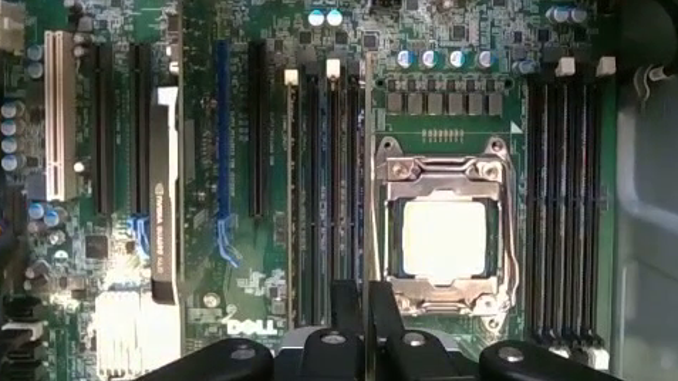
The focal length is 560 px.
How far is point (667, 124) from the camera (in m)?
0.25
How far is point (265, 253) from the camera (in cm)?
29.5
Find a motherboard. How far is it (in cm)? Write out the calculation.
Pixel: (239, 137)
Opposite edges: (6, 175), (611, 147)
Size in pixels = sqrt((611 - 6)**2 + (175 - 147)**2) = 606 px
Real size ~ 31.8 cm
Depth = focal length * real size / size in pixels = 560 * 31.8 / 606 = 29.4 cm
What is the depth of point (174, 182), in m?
0.22
